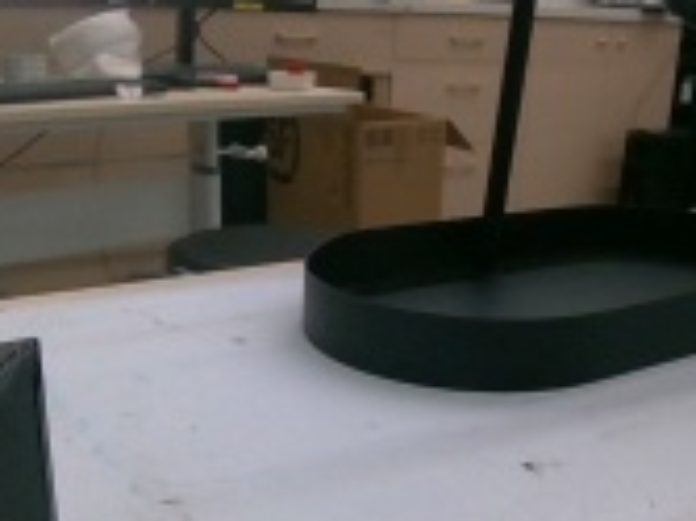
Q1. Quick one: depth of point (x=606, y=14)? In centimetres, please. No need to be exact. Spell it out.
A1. two hundred ninety-seven centimetres

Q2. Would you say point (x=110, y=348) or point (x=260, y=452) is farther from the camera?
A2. point (x=110, y=348)

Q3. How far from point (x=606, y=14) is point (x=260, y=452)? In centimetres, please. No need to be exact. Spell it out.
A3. two hundred ninety centimetres

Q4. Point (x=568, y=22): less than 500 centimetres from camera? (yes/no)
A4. yes

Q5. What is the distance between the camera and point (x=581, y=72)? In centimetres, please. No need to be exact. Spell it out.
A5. two hundred ninety-six centimetres

